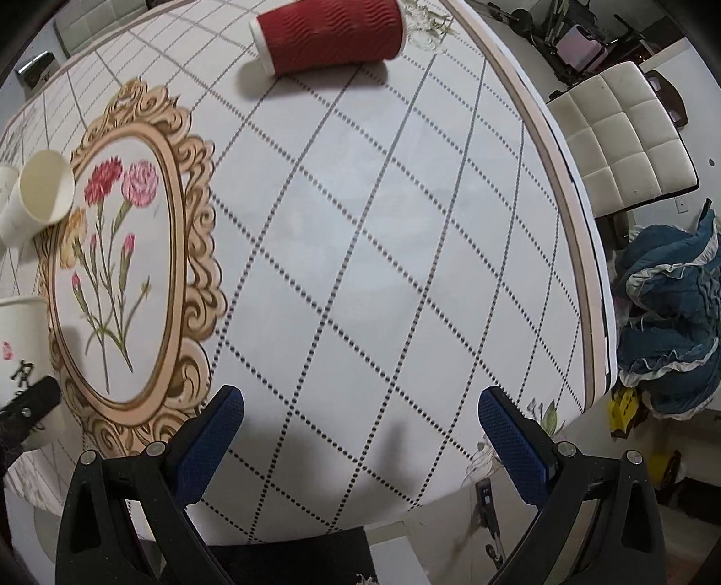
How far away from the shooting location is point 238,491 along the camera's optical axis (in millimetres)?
156

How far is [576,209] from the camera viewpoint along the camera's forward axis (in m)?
0.23

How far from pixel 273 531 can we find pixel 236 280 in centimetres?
19.7

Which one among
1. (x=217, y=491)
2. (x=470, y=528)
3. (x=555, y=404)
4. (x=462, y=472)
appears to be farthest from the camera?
(x=470, y=528)

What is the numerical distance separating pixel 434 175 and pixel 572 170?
7.94 inches

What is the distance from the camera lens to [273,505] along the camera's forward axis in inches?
6.26

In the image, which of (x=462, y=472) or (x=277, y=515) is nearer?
(x=277, y=515)

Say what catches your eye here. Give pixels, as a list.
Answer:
- white padded chair (624, 133)

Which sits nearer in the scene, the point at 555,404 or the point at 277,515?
the point at 277,515

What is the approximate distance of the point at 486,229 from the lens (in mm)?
206

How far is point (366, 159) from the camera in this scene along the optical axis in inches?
7.62

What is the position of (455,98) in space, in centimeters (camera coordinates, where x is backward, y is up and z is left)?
(-21.7, 19.1, -9.2)

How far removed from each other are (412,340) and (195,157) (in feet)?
0.69

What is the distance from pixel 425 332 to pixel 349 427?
84mm

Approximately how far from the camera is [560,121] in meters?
0.60

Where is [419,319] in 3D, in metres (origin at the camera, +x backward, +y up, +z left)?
(-0.190, -0.018, -0.040)

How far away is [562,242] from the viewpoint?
22.4 cm

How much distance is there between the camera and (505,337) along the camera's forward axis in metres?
0.20
